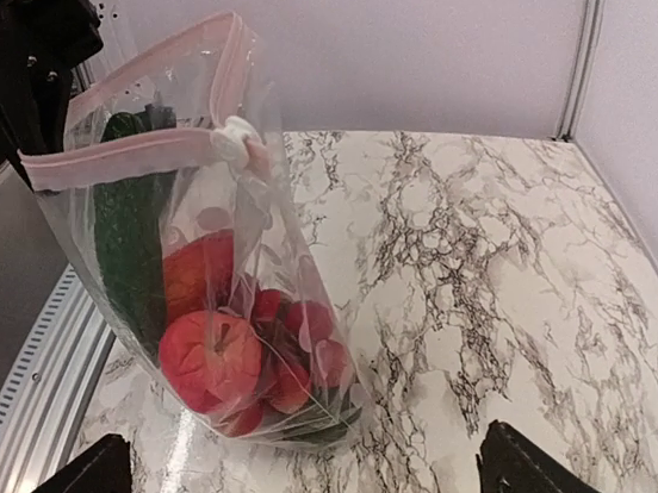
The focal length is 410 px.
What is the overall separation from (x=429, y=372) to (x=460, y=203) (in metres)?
0.28

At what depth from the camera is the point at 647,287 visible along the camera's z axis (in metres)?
0.44

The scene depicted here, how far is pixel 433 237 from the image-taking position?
521mm

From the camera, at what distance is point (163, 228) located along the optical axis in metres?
0.16

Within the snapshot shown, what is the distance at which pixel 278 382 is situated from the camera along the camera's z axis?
22.5cm

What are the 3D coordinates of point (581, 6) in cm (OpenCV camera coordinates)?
(48.9, -45.4, 59.3)

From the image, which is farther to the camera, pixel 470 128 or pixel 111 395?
pixel 470 128

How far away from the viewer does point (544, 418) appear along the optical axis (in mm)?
336

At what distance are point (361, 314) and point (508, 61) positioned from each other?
590 mm

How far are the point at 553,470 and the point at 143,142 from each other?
14.8 centimetres

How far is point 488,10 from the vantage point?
629 mm

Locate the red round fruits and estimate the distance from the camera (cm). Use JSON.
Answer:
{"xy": [211, 357], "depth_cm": 19.9}

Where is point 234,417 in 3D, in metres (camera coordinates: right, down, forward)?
(-0.056, 0.102, 0.227)

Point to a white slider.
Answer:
[239,143]

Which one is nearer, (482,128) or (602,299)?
(602,299)

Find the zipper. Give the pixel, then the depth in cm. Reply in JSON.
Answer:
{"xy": [124, 151], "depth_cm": 12.4}

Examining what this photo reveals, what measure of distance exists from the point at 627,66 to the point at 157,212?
2.440 feet

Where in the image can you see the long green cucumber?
[124, 250]

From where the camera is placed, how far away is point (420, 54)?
2.297ft

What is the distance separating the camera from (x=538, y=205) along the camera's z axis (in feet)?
1.85

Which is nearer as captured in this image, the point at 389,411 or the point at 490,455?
the point at 490,455
